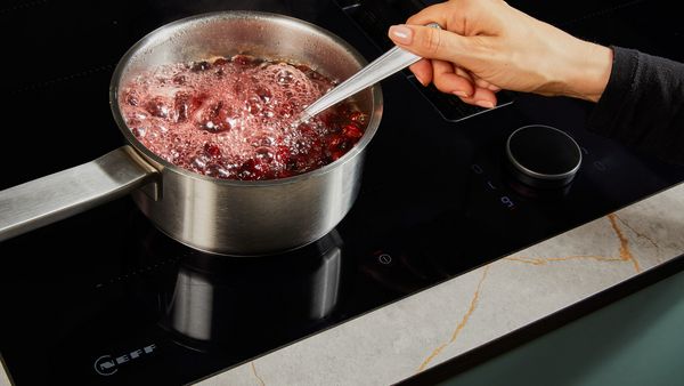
From the lens, the saucepan rim located at (239, 15) is about 30.8 in away.
The metal spoon located at (364, 79) has a depth from the camera of 29.5 in.
The estimated depth of the spot at pixel (425, 173) from the camera is 32.2 in.
Looking through the camera, the spot at pixel (100, 220) is about 29.9 in away.
Seen from the camera, the spot at pixel (114, 226) lies at a depth of 29.9 in.
The camera sees the spot at pixel (283, 46) at a depth of 31.5 in.
The 3D distance between the saucepan rim located at (239, 15) and the metal spoon located at (364, 79) comes to 3.6 in.
